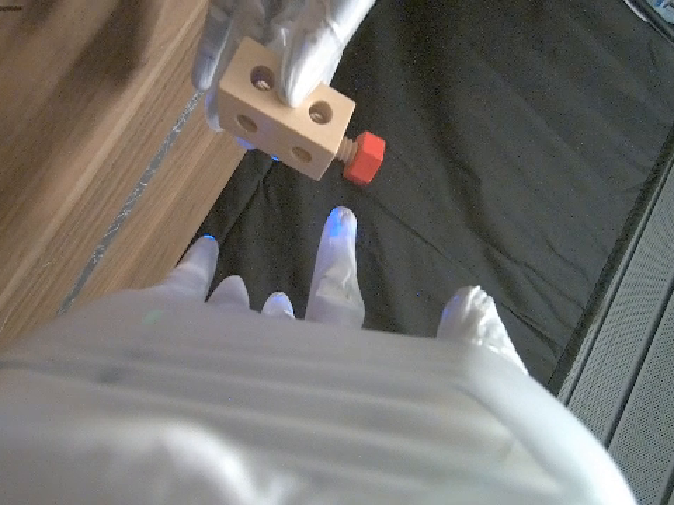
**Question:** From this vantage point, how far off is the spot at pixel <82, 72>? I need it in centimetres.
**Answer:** 19.2 cm.

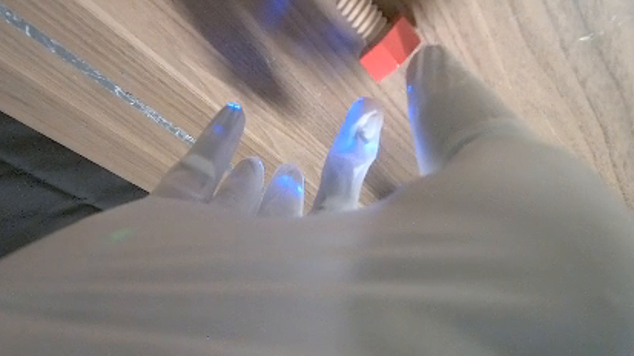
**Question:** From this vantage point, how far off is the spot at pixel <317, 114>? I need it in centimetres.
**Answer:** 22.1 cm.

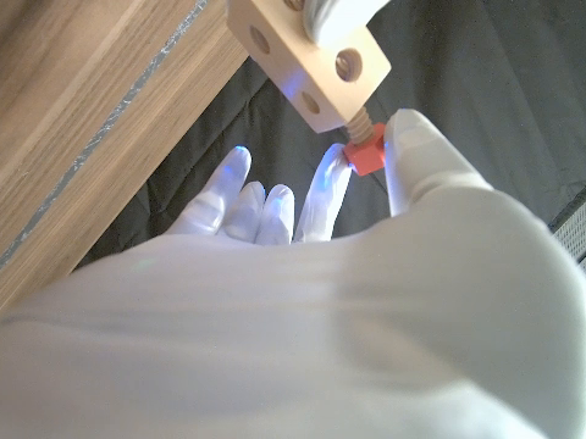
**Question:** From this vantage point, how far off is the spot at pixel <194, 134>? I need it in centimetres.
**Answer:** 54.4 cm.

